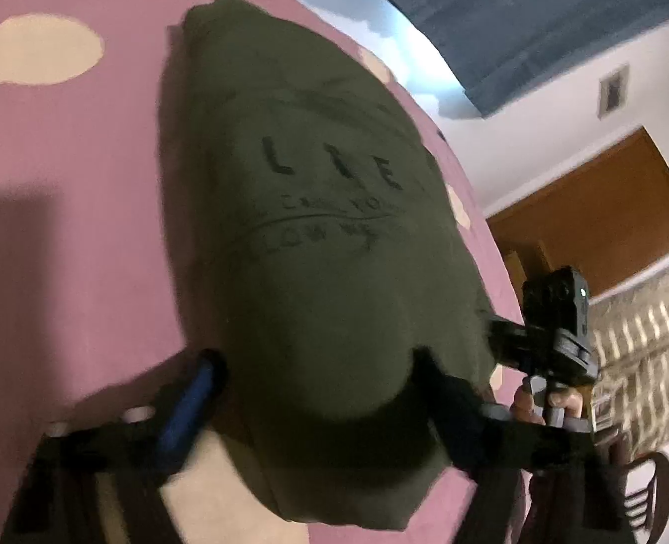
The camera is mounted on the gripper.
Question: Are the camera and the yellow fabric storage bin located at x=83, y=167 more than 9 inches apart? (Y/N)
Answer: Yellow fabric storage bin not visible

Question: Tell me the distance from the viewpoint to the small olive-green garment located at x=315, y=238. Give it in inches. Spell it out.
Answer: Four inches

